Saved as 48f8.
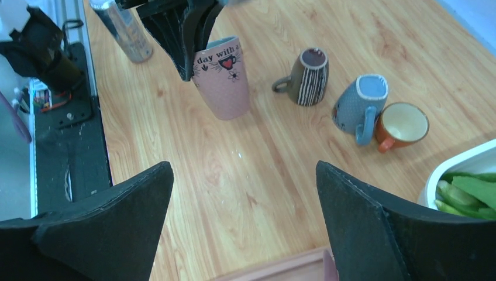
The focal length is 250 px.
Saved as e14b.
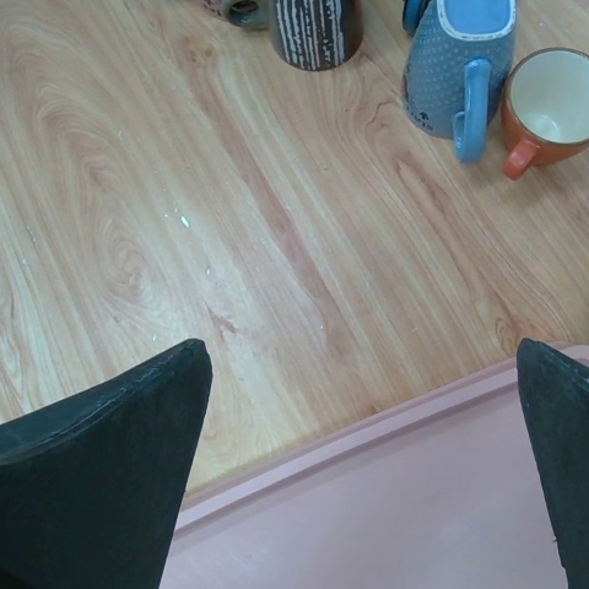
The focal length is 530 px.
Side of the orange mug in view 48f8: right.
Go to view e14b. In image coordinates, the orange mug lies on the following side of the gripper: right.
